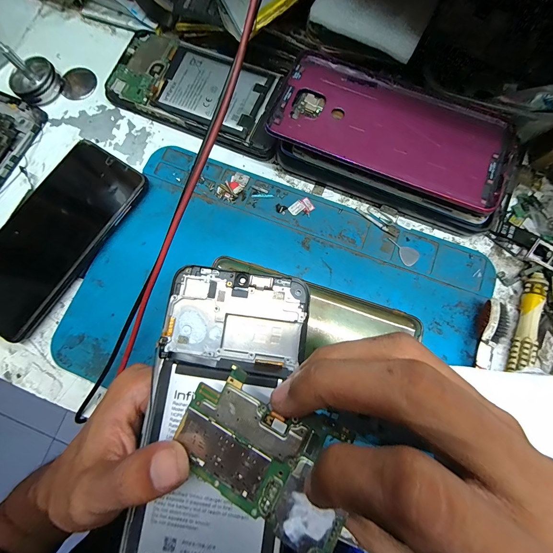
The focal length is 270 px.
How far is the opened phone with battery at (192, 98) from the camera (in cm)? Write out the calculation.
Endpoints: (106, 80), (275, 141)
Real span ≈ 15.6 cm
Apparent span = sqrt((275 - 106)^2 + (141 - 80)^2) = 180 px
Depth = focal length * real span / apparent span = 270 * 15.6 / 180 = 23.4 cm
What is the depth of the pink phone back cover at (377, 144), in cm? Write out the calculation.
Endpoints: (281, 91), (506, 176)
Real span ≈ 16.7 cm
Apparent span = sqrt((506 - 281)^2 + (176 - 91)^2) = 241 px
Depth = focal length * real span / apparent span = 270 * 16.7 / 241 = 18.7 cm
